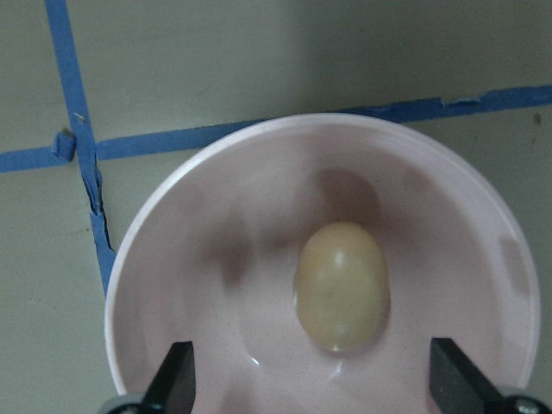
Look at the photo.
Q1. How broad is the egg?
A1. approx. 4.1 centimetres

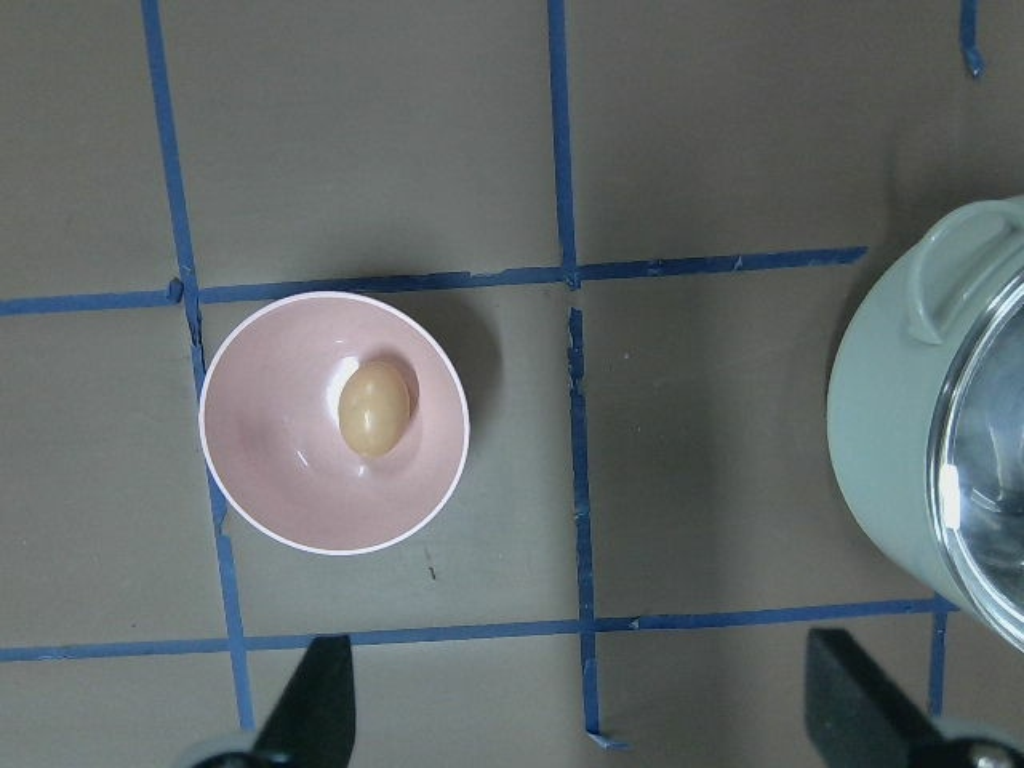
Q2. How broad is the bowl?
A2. approx. 14.8 centimetres

